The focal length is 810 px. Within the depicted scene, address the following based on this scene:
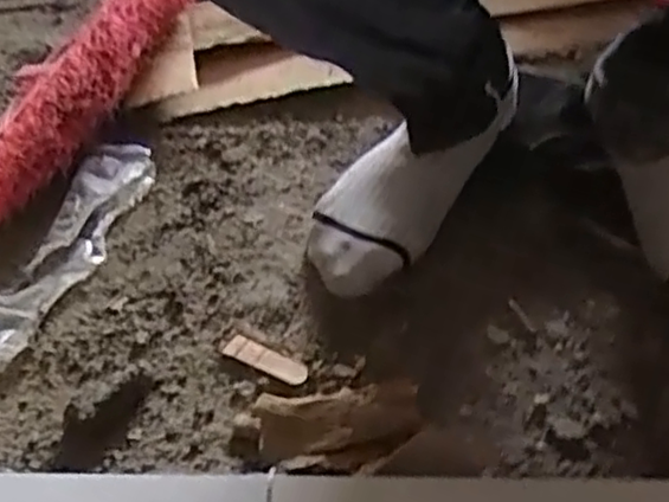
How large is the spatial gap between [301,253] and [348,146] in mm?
180

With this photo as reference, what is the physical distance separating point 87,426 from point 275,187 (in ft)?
0.969

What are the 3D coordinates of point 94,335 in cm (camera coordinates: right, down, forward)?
(-19.3, 6.8, 66.4)

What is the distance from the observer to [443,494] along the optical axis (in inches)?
22.52

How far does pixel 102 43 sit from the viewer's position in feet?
2.634

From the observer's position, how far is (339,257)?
0.673 m

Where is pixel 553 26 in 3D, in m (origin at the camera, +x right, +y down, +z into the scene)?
(0.263, -0.270, 0.970)

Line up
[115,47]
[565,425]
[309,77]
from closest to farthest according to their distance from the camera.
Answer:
[565,425], [115,47], [309,77]

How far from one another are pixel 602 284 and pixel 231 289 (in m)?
0.327

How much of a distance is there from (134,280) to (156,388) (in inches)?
4.67

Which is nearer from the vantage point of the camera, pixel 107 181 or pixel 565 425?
pixel 565 425

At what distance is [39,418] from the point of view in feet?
2.008

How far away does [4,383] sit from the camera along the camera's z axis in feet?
2.078

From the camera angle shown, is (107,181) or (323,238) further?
(107,181)

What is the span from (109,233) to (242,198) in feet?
0.409

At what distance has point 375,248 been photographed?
2.229 feet

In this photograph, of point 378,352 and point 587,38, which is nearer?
point 378,352

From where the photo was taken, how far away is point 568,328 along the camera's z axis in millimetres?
660

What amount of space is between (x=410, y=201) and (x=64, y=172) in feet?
1.076

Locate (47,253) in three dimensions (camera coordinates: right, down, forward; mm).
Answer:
(-248, 3, 717)

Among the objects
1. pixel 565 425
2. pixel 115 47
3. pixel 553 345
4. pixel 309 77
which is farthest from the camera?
pixel 309 77

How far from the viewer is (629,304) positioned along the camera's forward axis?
0.689 m

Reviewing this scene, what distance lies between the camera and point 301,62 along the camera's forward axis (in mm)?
894
